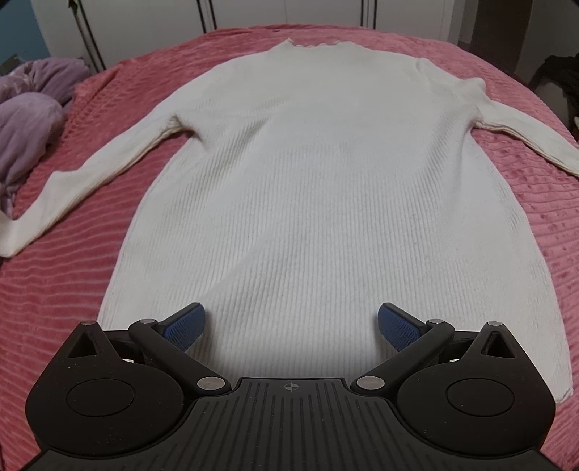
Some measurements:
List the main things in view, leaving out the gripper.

white top, reddish ribbed cover, lilac cloth

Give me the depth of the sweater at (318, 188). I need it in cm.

Around 21.7 cm.

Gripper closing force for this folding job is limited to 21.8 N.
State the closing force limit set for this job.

21.8 N

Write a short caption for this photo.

A white long-sleeved top lies spread out on a reddish ribbed cover.

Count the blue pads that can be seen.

There are two blue pads.

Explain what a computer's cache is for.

A cache keeps frequently used data close at hand so it can be reached faster.

